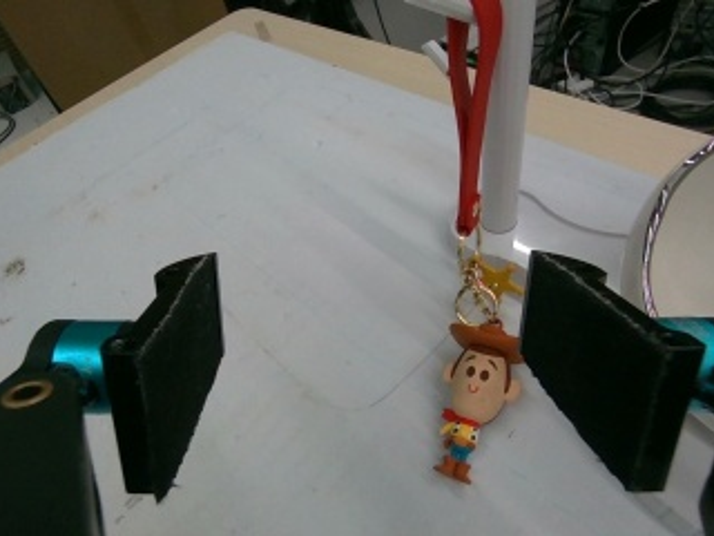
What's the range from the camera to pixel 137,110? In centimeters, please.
49.5 centimeters
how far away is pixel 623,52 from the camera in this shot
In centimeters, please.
142.4 centimeters
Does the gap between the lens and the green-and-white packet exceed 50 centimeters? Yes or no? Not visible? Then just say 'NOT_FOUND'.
NOT_FOUND
